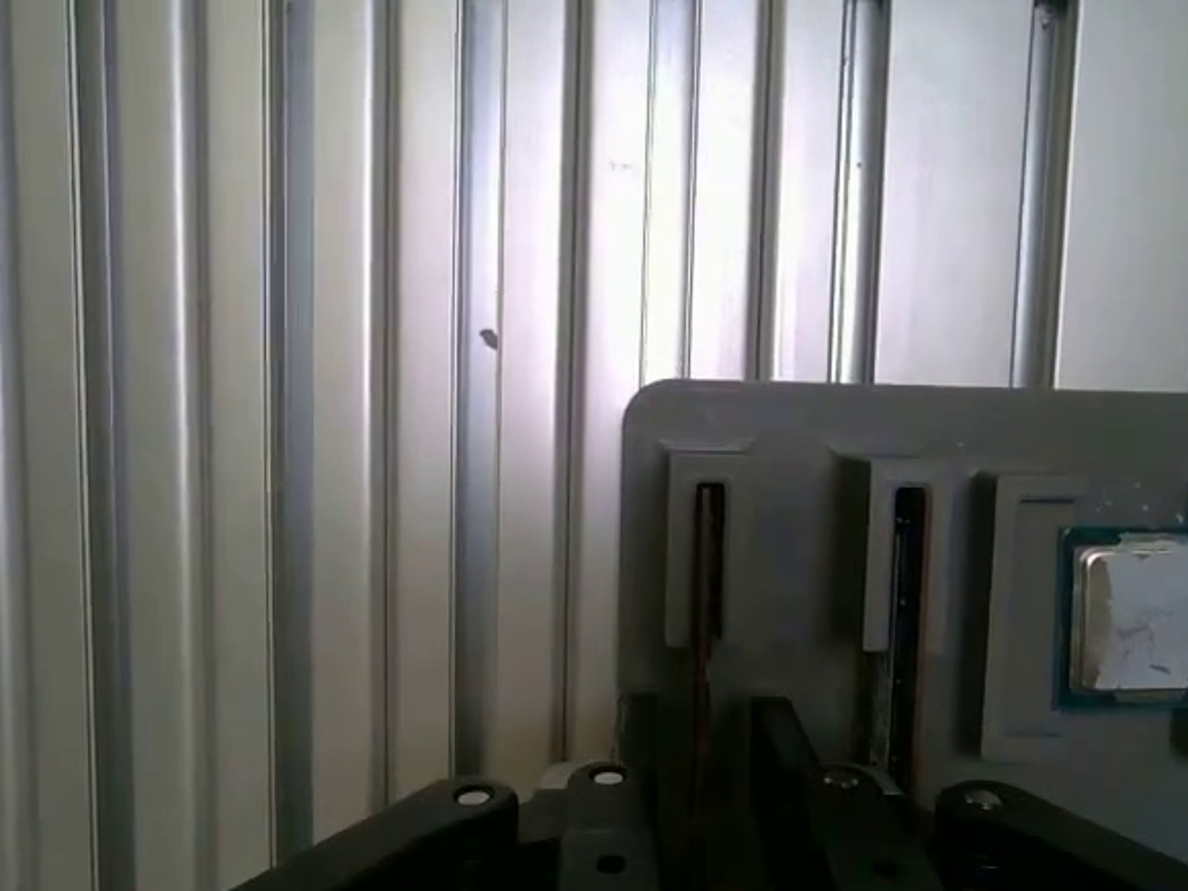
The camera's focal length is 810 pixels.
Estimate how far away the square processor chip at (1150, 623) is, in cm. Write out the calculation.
Physical size ≈ 3.5 cm
Opposite edges: (1150, 529), (1150, 705)
Size in pixels = 705 − 529 = 176 px
Distance from the camera = focal length × physical size ÷ size in pixels = 810 × 3.5 ÷ 176 = 16.1 cm
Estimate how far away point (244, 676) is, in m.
0.176
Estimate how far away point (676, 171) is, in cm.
16.8
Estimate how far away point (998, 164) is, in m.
0.169
